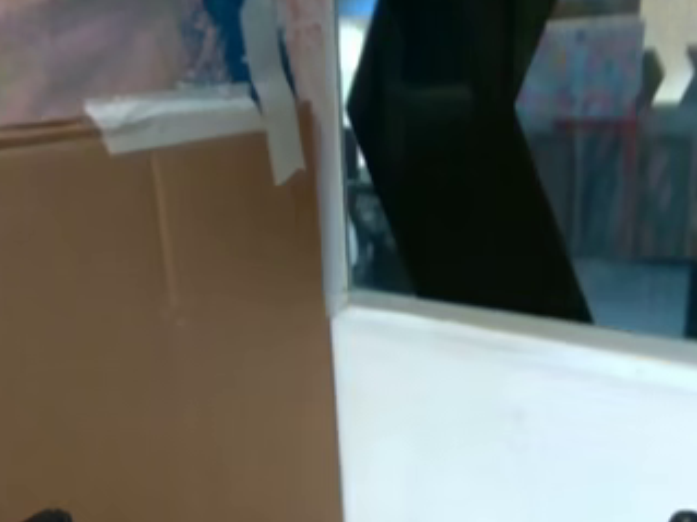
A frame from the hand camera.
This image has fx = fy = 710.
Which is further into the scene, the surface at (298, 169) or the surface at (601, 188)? surface at (298, 169)
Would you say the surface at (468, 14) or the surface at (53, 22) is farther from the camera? surface at (468, 14)
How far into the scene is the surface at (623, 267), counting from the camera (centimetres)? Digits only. 67.0
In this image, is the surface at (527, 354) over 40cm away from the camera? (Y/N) Y
